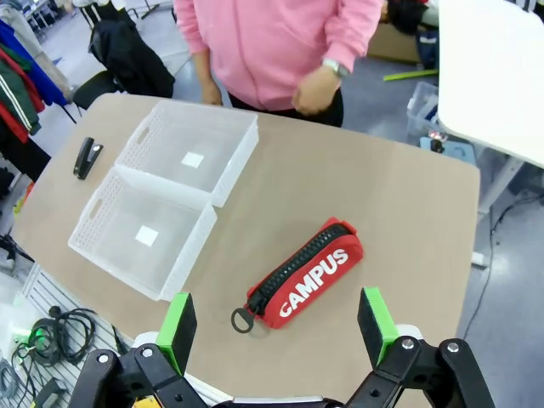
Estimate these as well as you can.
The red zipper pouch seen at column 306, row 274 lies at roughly 0.489 m from the camera.
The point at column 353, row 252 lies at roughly 0.503 m from the camera.
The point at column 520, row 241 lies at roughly 1.301 m from the camera.
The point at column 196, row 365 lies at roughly 0.491 m from the camera.
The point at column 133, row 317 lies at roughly 0.553 m from the camera.
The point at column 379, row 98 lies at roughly 1.886 m from the camera.
